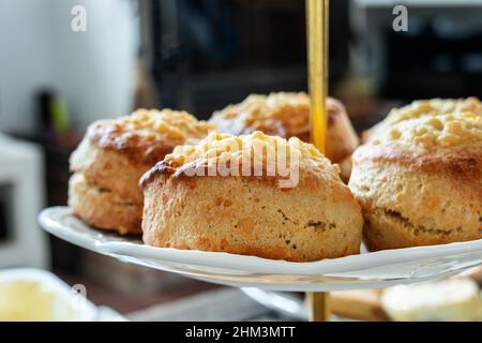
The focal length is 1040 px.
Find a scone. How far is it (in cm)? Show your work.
Pixel: (251, 200)
Edge pixels: (144, 190), (360, 211)
Apparent size = √((360 − 144)² + (211 − 190)²) = 217 px
Physical size ≈ 6.9 cm
Depth = focal length × physical size / apparent size = 1040 × 6.9 / 217 = 33.1 cm
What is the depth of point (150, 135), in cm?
37.8
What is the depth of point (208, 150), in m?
0.34
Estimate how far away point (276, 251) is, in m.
0.33
